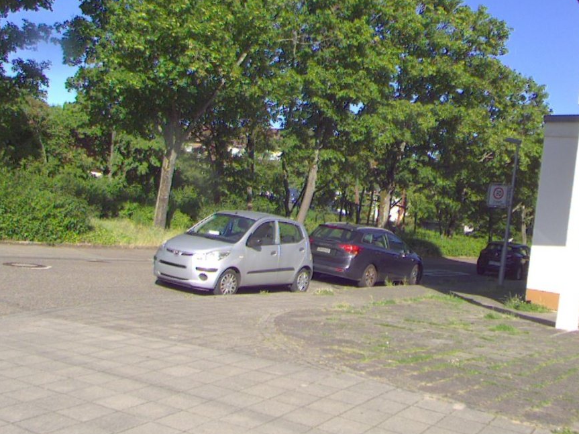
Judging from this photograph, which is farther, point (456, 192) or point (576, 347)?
point (456, 192)

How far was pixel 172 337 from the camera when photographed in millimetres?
7357

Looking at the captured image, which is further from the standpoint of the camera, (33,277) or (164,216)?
(164,216)

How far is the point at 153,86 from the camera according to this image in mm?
22321

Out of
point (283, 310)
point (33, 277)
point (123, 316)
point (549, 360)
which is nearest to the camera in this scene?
point (549, 360)

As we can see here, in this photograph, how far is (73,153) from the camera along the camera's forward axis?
43.7m

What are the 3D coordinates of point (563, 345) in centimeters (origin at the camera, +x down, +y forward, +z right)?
(169, 881, 377)

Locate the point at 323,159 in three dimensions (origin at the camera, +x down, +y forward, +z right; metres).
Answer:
(-2.24, 27.38, 1.42)

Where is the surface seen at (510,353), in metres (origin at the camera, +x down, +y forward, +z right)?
(1.58, 7.75, 2.66)

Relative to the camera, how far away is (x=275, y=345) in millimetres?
7156

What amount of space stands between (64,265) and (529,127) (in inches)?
1126

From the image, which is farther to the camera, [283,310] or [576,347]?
[283,310]

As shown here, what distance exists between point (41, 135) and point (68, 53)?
1050 inches

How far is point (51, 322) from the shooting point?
315 inches

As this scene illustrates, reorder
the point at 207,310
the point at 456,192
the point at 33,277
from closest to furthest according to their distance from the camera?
the point at 207,310
the point at 33,277
the point at 456,192

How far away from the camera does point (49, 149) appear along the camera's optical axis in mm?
42788

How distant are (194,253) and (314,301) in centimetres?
239

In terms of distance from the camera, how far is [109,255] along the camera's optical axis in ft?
57.6

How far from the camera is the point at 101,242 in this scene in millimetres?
18859

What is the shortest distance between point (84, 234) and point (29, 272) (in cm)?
628

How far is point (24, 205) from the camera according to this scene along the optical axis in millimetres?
17265

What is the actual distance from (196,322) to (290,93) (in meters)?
18.0

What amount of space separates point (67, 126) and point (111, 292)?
114 ft
